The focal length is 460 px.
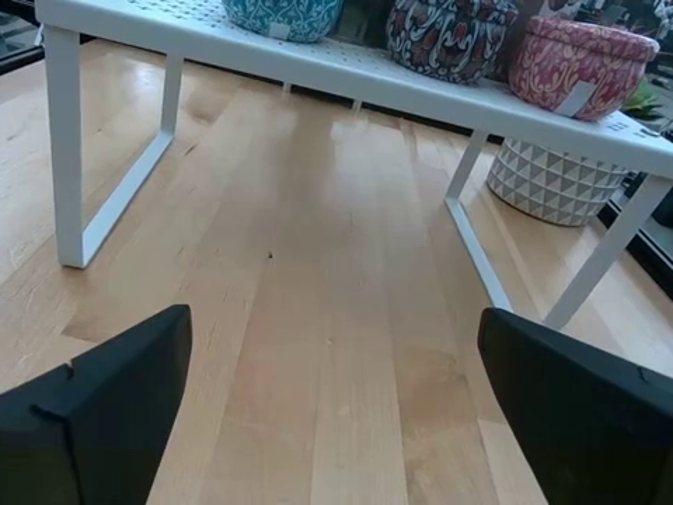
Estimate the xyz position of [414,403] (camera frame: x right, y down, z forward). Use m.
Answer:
(0.044, 0.086, 0.265)

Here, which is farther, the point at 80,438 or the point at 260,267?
the point at 260,267

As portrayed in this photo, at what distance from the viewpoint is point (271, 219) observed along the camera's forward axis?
0.38 meters

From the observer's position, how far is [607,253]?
273 mm

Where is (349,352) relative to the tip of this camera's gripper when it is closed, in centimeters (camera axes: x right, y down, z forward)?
(0.7, 4.3, 17.2)

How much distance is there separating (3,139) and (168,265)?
0.694 feet

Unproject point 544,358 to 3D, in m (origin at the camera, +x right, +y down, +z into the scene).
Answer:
(0.038, 0.019, 0.086)

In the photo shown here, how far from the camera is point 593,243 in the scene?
0.52m

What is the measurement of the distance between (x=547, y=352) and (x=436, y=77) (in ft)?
0.60

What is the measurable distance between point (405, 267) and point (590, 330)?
154mm

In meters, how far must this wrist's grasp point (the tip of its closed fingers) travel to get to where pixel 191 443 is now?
0.14

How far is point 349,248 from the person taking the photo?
0.37 meters

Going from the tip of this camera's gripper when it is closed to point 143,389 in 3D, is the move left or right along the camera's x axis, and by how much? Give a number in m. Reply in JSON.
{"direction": "left", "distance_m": 0.035}

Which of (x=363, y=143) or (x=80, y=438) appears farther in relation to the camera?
(x=363, y=143)

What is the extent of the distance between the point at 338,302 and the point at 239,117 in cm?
31.2

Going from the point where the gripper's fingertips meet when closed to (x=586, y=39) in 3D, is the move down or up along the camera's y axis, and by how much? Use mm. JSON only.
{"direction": "up", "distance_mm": 116}

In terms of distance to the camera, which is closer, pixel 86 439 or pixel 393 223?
pixel 86 439

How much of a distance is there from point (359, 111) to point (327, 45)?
43.2 cm

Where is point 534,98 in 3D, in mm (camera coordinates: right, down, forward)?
(100, -78, 240)

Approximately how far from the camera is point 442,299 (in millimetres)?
353

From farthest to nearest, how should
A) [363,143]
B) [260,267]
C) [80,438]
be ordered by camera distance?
1. [363,143]
2. [260,267]
3. [80,438]

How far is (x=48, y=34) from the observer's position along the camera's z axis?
187 mm

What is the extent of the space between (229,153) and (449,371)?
29.5 centimetres

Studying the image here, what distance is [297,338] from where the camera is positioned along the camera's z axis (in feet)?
0.91

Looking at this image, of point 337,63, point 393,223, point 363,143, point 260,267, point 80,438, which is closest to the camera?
point 80,438

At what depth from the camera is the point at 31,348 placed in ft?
0.72

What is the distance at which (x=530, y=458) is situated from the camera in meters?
0.09
